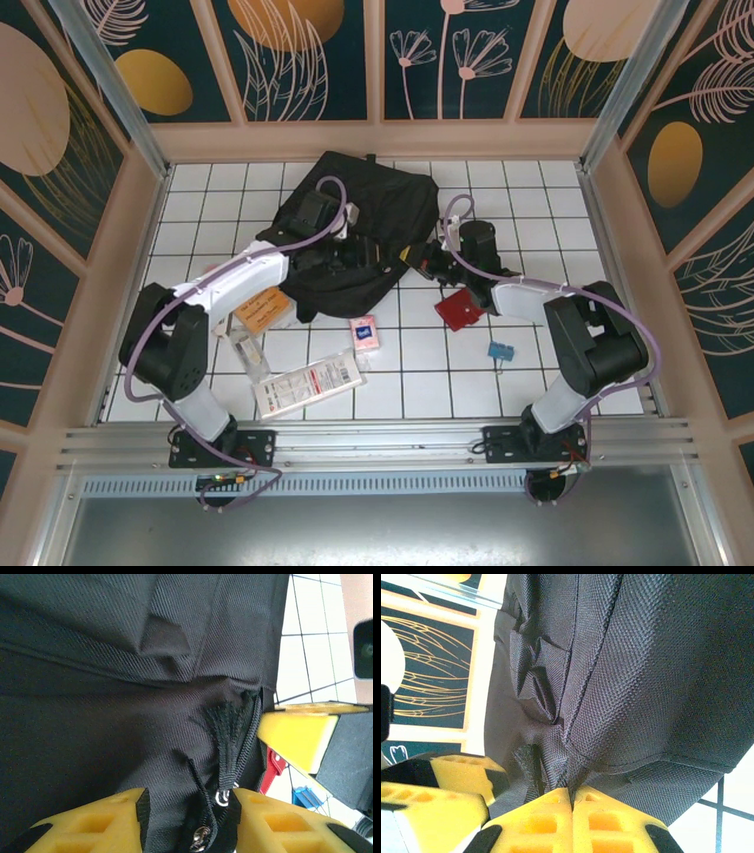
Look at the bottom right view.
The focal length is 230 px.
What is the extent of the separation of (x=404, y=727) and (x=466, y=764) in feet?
1.92

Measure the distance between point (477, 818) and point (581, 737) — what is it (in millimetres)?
86

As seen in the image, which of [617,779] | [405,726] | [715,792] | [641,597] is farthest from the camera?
[405,726]

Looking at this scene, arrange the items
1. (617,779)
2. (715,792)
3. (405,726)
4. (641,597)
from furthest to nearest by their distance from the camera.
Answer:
(405,726) > (715,792) > (617,779) > (641,597)

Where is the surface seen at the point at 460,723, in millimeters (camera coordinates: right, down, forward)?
(-319, 23, 686)

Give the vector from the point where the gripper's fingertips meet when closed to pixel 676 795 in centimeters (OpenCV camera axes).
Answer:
(5.4, 0.7, 2.4)

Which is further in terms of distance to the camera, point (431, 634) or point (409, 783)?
point (431, 634)

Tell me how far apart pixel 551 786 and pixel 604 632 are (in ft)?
0.26

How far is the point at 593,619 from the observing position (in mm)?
72

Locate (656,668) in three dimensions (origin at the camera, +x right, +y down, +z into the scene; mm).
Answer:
(27, -14, 70)

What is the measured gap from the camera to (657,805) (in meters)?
0.12

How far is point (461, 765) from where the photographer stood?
0.17 m

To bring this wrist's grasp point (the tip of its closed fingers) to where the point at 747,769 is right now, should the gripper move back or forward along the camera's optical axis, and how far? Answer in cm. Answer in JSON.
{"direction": "forward", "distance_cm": 4.8}

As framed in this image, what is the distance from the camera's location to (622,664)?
0.07 meters

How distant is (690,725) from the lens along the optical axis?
0.329 feet

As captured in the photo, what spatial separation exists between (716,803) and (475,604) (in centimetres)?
77.6

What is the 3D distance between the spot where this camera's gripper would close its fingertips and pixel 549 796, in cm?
1.6

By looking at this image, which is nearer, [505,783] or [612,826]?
[612,826]

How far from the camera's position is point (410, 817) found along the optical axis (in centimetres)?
10.7

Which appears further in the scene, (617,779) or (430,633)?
(430,633)

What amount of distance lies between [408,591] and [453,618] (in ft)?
0.41

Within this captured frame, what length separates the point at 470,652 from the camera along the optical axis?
701 mm

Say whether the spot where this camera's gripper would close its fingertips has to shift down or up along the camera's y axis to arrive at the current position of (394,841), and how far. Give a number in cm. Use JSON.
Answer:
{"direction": "down", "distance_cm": 2.5}

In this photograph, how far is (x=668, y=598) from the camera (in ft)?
0.20

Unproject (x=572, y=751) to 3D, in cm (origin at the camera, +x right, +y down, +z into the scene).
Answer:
(0.2, 1.3, 8.5)

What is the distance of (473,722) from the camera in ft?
2.30

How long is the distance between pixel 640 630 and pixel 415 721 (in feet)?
2.37
